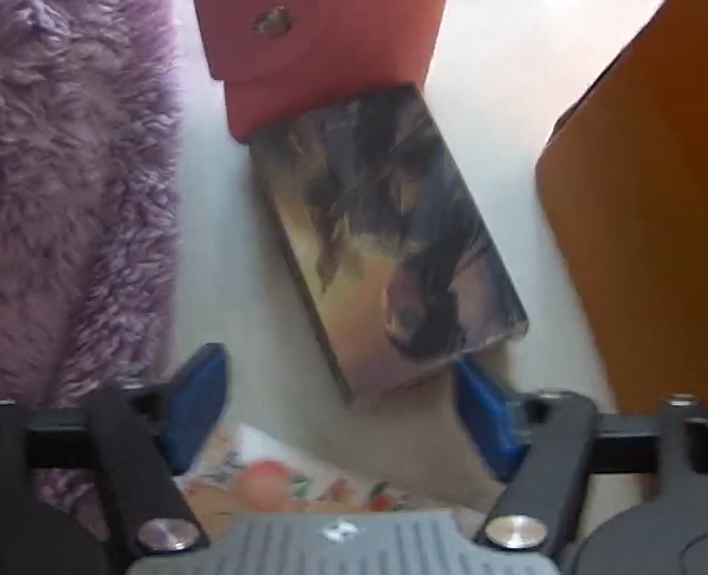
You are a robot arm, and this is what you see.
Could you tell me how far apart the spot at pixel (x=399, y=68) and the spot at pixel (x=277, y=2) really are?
about 48 millimeters

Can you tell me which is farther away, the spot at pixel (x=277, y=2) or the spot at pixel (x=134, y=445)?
the spot at pixel (x=277, y=2)

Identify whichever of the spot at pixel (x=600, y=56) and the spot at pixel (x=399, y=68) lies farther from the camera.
the spot at pixel (x=600, y=56)

